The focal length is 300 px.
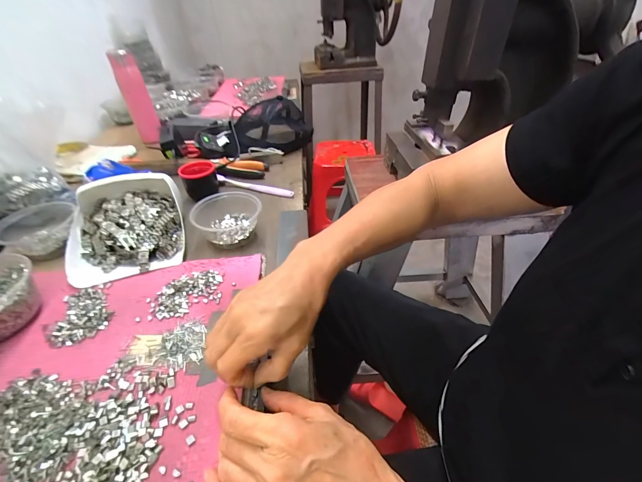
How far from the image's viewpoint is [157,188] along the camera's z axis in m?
0.520

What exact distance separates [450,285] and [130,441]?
1128 millimetres

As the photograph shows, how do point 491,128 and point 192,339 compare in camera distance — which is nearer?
point 192,339

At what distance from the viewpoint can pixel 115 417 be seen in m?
0.272

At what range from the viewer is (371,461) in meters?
0.210

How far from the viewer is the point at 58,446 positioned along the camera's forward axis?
10.02 inches

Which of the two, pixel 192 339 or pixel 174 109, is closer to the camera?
pixel 192 339

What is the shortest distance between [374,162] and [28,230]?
71.8cm

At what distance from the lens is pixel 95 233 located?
44.4cm

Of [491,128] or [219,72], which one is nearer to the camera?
[491,128]

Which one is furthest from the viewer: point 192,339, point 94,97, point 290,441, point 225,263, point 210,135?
point 94,97

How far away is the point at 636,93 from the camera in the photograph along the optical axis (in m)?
0.193

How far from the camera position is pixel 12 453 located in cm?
25.1

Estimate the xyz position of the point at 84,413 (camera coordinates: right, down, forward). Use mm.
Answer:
(-219, 159, 276)

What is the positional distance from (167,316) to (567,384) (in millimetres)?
389

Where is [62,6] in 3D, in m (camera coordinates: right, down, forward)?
(-0.702, -0.637, 0.813)

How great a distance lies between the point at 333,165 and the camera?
1.295 metres

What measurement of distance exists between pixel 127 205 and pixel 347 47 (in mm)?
1594

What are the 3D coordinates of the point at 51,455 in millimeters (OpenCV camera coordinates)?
(-226, 179, 250)

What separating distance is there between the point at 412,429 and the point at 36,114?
883 mm

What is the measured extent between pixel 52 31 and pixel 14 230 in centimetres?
72.7

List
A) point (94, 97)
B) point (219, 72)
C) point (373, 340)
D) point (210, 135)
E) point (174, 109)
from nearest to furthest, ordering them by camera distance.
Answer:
1. point (373, 340)
2. point (210, 135)
3. point (174, 109)
4. point (94, 97)
5. point (219, 72)

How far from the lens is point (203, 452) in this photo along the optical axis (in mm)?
254
